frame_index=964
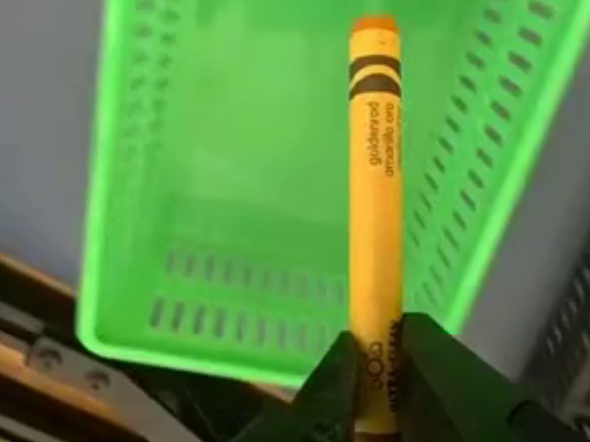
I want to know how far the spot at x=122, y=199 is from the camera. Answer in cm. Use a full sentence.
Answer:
The camera sees the spot at x=122, y=199 at a depth of 19.3 cm.
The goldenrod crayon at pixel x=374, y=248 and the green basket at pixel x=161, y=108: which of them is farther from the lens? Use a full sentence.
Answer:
For the goldenrod crayon at pixel x=374, y=248 versus the green basket at pixel x=161, y=108, the deeper object is the green basket.
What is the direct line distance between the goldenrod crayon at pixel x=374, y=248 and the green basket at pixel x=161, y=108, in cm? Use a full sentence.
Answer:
Between the goldenrod crayon at pixel x=374, y=248 and the green basket at pixel x=161, y=108, the distance is 13.3 cm.
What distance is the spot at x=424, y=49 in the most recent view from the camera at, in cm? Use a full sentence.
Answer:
The spot at x=424, y=49 in the most recent view lies at roughly 21.7 cm from the camera.
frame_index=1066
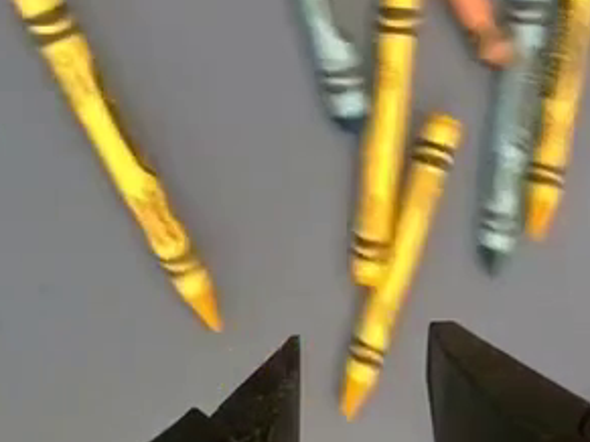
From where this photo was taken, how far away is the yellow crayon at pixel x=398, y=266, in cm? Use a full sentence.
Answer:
From the viewpoint of this photo, the yellow crayon at pixel x=398, y=266 is 18.6 cm away.
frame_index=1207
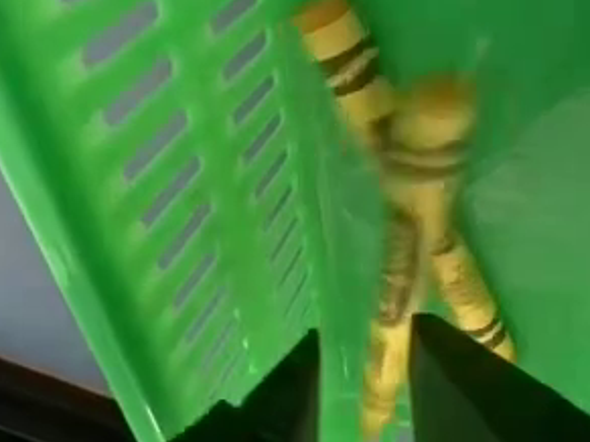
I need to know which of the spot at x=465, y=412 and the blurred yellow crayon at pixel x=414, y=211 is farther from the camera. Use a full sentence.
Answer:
Between the spot at x=465, y=412 and the blurred yellow crayon at pixel x=414, y=211, the object deeper in the scene is the blurred yellow crayon at pixel x=414, y=211.
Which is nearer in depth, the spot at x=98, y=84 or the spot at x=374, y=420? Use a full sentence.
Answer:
In the comparison between the spot at x=98, y=84 and the spot at x=374, y=420, the closer to the camera is the spot at x=98, y=84.
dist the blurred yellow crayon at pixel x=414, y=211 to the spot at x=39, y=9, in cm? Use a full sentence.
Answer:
In the real scene, the blurred yellow crayon at pixel x=414, y=211 and the spot at x=39, y=9 are separated by 7.5 cm, point to point.
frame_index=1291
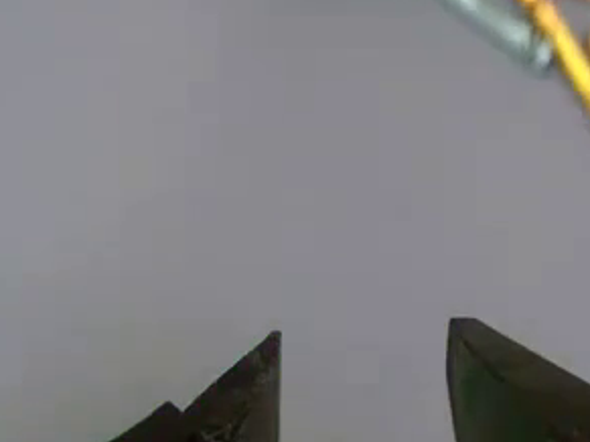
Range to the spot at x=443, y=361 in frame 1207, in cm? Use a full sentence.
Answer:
The camera is separated from the spot at x=443, y=361 in frame 1207 by 8.6 cm.
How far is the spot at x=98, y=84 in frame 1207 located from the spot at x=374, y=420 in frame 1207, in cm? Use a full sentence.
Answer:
The distance of the spot at x=98, y=84 in frame 1207 from the spot at x=374, y=420 in frame 1207 is about 11.2 cm.
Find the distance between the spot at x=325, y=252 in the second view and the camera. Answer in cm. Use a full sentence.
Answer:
The spot at x=325, y=252 in the second view appears at a camera distance of 18.4 cm.
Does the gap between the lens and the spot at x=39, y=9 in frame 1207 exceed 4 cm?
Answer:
Yes.
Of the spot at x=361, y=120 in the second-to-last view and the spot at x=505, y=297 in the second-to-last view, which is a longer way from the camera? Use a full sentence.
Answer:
Of the spot at x=361, y=120 in the second-to-last view and the spot at x=505, y=297 in the second-to-last view, the one with the larger depth is the spot at x=505, y=297 in the second-to-last view.
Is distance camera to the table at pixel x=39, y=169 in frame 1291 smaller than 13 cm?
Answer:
No.
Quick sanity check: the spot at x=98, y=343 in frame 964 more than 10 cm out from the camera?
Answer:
Yes.
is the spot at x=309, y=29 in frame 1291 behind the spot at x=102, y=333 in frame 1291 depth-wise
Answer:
Yes.
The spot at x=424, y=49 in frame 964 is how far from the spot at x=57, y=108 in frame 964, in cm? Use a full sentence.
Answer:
From the spot at x=57, y=108 in frame 964 to the spot at x=424, y=49 in frame 964 it is 12.6 cm.
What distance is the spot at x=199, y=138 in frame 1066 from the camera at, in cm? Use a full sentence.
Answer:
From where the picture was taken, the spot at x=199, y=138 in frame 1066 is about 16.0 cm away.
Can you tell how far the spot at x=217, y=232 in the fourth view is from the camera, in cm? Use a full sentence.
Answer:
The spot at x=217, y=232 in the fourth view sits 25.0 cm from the camera.
